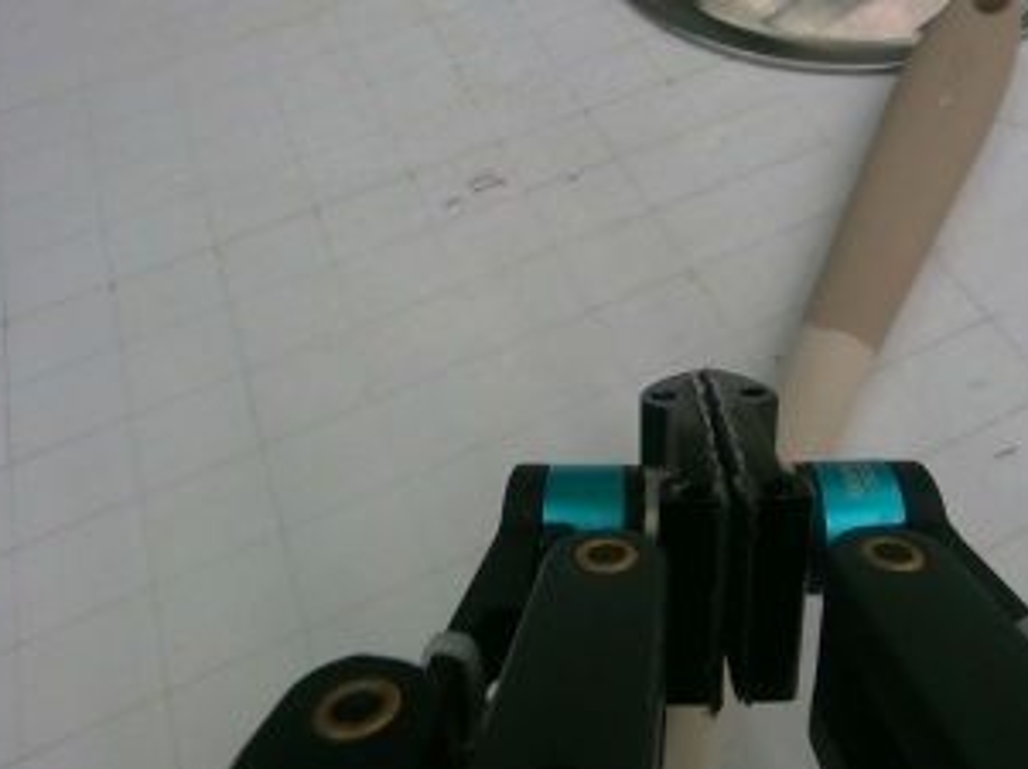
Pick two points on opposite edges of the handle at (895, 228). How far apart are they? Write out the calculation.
True size ≈ 1.8 cm
Edges: (848, 207), (929, 244)
Size in pixels = √((929 - 848)² + (244 - 207)²) = 89 px
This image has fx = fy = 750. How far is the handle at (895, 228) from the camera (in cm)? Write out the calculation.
Distance = focal length × true size / size in pixels = 750 × 1.8 / 89 = 15.2 cm
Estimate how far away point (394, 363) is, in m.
0.152
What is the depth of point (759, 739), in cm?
10.8
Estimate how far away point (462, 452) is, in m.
0.141
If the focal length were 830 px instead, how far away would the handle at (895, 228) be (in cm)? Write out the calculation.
Distance = focal length × true size / size in pixels = 830 × 1.8 / 89 = 16.8 cm
